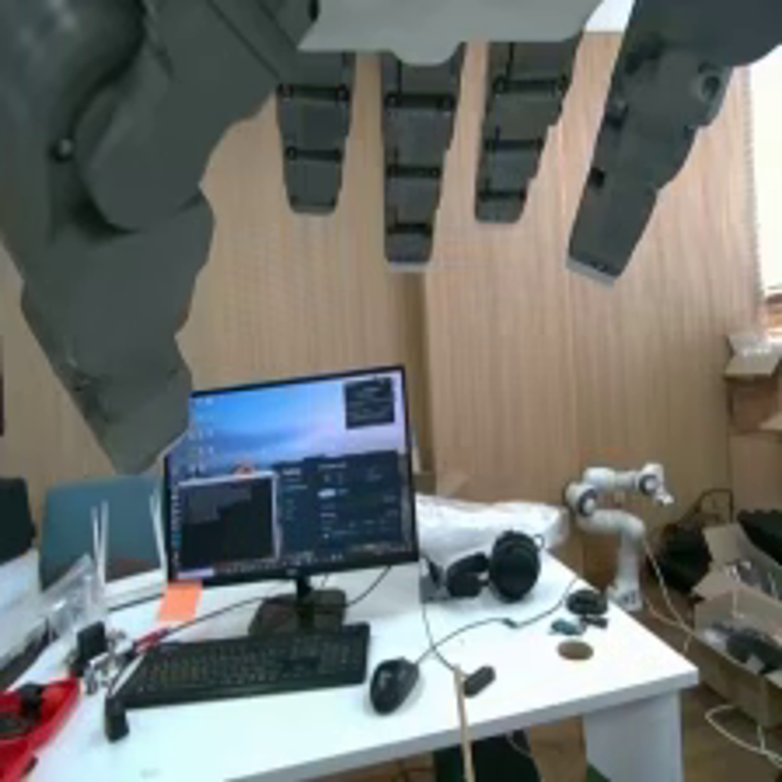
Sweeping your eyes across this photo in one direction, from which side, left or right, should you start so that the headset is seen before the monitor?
Right

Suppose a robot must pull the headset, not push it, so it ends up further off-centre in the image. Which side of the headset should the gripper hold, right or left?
Right

